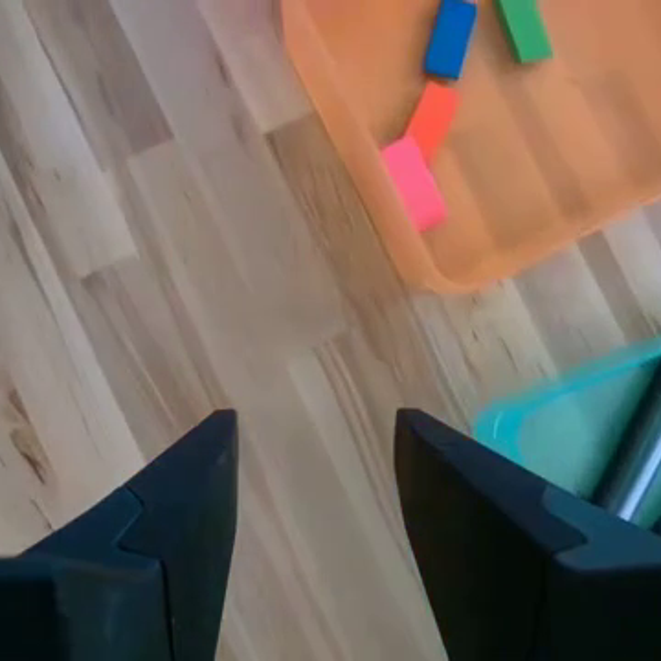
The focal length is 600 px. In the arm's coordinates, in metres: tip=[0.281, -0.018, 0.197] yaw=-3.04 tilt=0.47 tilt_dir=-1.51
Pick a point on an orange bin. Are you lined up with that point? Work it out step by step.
Orange bin: at (590, 129)
Where the gripper would land: (280, 409)
Gap right in the picture ≈ 0.179 m
Gap up in the picture ≈ 0.161 m
Picture right, in the arm's axes = (cos(yaw), sin(yaw)) = (cos(-3.04), sin(-3.04)) = (-0.995, -0.101)
Picture up, in the arm's axes = (-sin(yaw), cos(yaw)) = (0.101, -0.995)
Move = gap right * picture right + gap up * picture up = 0.179 * (-0.995, -0.101) + 0.161 * (0.101, -0.995) = (-0.162, -0.178) m
Target = tip + move = (0.281, -0.018) + (-0.162, -0.178) = (0.119, -0.196) m
Length of the move = sqrt((-0.162)^2 + (-0.178)^2) = 0.241 m
Lined up (within 0.02 m)? 0.241 >= 0.02, so no
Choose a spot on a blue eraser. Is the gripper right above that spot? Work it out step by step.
Blue eraser: at (447, 54)
Where the gripper would land: (280, 409)
Gap right in the picture ≈ 0.092 m
Gap up in the picture ≈ 0.197 m
Picture right, in the arm's axes = (cos(yaw), sin(yaw)) = (cos(-3.04), sin(-3.04)) = (-0.995, -0.101)
Picture up, in the arm's axes = (-sin(yaw), cos(yaw)) = (0.101, -0.995)
Move = gap right * picture right + gap up * picture up = 0.092 * (-0.995, -0.101) + 0.197 * (0.101, -0.995) = (-0.072, -0.205) m
Target = tip + move = (0.281, -0.018) + (-0.072, -0.205) = (0.209, -0.223) m
Length of the move = sqrt((-0.072)^2 + (-0.205)^2) = 0.217 m
Lined up (within 0.02 m)? 0.217 >= 0.02, so no
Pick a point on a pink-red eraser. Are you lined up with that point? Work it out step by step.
Pink-red eraser: at (406, 164)
Where the gripper would land: (280, 409)
Gap right in the picture ≈ 0.067 m
Gap up in the picture ≈ 0.130 m
Picture right, in the arm's axes = (cos(yaw), sin(yaw)) = (cos(-3.04), sin(-3.04)) = (-0.995, -0.101)
Picture up, in the arm's axes = (-sin(yaw), cos(yaw)) = (0.101, -0.995)
Move = gap right * picture right + gap up * picture up = 0.067 * (-0.995, -0.101) + 0.130 * (0.101, -0.995) = (-0.054, -0.136) m
Target = tip + move = (0.281, -0.018) + (-0.054, -0.136) = (0.227, -0.154) m
Length of the move = sqrt((-0.054)^2 + (-0.136)^2) = 0.146 m
Lined up (within 0.02 m)? 0.146 >= 0.02, so no
